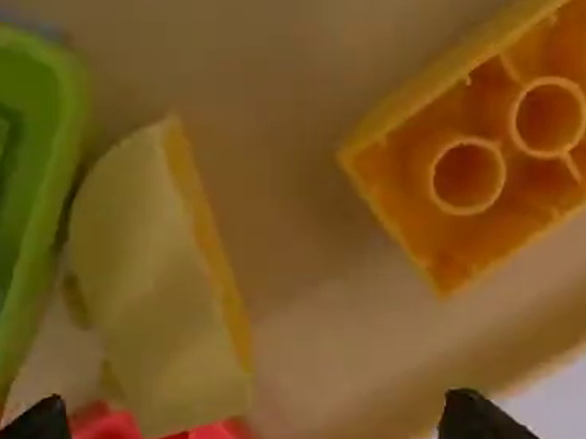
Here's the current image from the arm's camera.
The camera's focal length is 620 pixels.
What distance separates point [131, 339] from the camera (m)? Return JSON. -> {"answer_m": 0.098}
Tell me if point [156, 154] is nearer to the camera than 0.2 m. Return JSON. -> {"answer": true}
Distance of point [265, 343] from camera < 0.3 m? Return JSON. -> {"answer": true}
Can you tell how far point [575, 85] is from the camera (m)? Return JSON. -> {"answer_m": 0.103}
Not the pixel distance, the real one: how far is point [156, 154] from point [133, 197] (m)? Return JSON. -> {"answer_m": 0.008}
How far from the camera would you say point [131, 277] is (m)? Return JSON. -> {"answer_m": 0.095}
